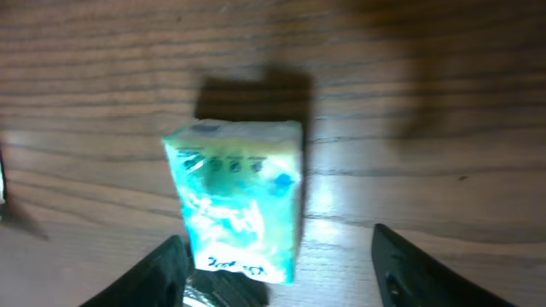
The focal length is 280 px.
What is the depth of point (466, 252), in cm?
12.9
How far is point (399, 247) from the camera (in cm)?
7.5
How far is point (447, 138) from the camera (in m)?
0.11
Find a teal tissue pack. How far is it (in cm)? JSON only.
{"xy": [234, 158], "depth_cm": 9.6}
